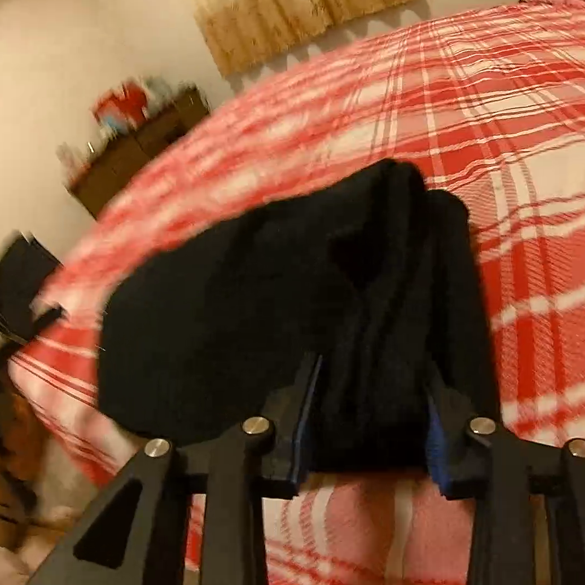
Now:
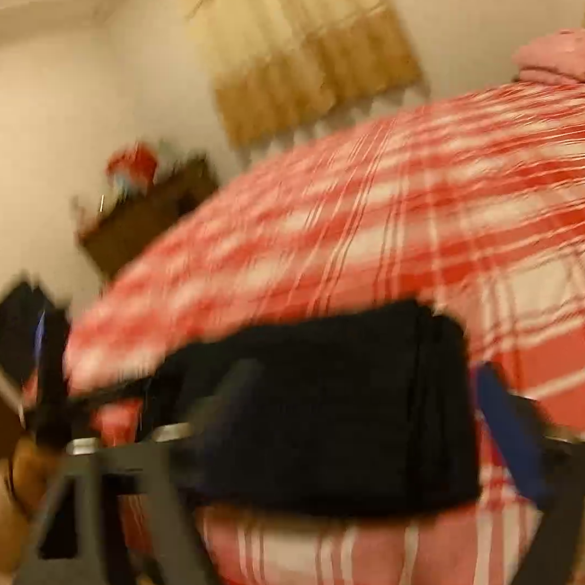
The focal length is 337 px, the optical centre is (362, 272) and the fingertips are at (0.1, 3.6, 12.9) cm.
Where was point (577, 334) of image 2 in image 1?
out of view
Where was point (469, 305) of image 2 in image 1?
[478, 191]
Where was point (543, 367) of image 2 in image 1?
[580, 263]
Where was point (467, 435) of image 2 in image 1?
[479, 353]
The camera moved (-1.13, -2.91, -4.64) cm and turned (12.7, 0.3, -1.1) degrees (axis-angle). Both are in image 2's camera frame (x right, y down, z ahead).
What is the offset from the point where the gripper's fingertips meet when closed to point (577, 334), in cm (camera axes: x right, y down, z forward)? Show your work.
Same point in image 1: out of view, so can't triangulate
Depth by eye ≈ 16.7 cm
Right of the camera ≈ 12.7 cm
Down from the camera ≈ 3.7 cm
Offset = (right, down, depth) - fingertips = (12.7, 3.7, 16.7) - (0.1, 3.6, 12.9) = (12.6, 0.1, 3.8) cm
Between the fingers? no
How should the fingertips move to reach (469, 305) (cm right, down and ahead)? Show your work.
Same point in image 1: (478, 191)
Lens distortion: too large to triangulate
Depth by eye ≈ 23.6 cm
Right of the camera ≈ 7.9 cm
Down from the camera ≈ 2.4 cm
Offset = (right, down, depth) - fingertips = (7.9, 2.4, 23.6) - (0.1, 3.6, 12.9) = (7.8, -1.2, 10.7) cm
Between the fingers? no
